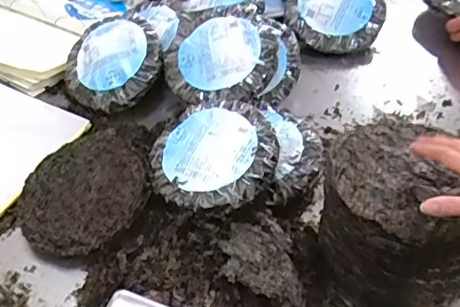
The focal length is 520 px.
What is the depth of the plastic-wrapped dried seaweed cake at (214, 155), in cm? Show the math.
Opposite edges: (149, 155), (279, 155)
Physical size ≈ 20.5 cm
Size in pixels = 279 − 149 = 130 px
Distance = focal length × physical size / size in pixels = 520 × 20.5 / 130 = 82.0 cm
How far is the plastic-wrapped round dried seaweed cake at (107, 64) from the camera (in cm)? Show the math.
Opposite edges: (113, 16), (113, 113)
Physical size ≈ 18.4 cm
Size in pixels = 113 − 16 = 97 px
Distance = focal length × physical size / size in pixels = 520 × 18.4 / 97 = 98.6 cm
